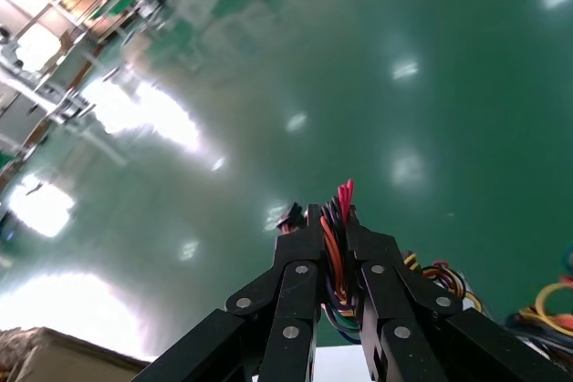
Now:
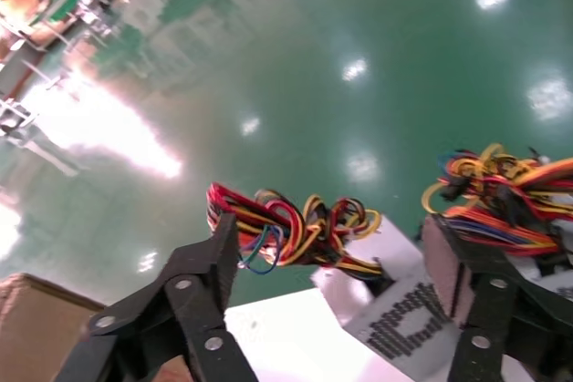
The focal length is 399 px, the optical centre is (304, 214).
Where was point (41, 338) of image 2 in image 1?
out of view
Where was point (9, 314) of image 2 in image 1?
[24, 381]
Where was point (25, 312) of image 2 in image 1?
[42, 376]
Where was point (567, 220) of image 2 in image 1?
out of view
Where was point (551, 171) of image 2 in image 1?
out of view
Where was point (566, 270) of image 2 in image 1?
out of view
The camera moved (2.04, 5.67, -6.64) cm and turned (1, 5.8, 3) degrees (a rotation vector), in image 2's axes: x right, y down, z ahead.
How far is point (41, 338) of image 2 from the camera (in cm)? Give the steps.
Same point in image 1: out of view, so can't triangulate
Estimated depth ≈ 35.3 cm
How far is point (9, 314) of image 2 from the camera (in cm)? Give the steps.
Same point in image 1: (24, 381)
Lens distortion: small
Without the rotation = (24, 381) rotated by (-1, -5.8, -3) degrees = (-33, 420)
Shift in y = 420 − 314 = 106 px
Pixels from centre = 420 − 214 = 206 px
Depth = (focal length × move down − pixels from centre × move ahead) ÷ shift = (399 × 5.67 − 206 × (-6.64)) ÷ 106 = (2262.33 − (-1367.84)) ÷ 106 = 3630.17 ÷ 106 = 34.2 cm
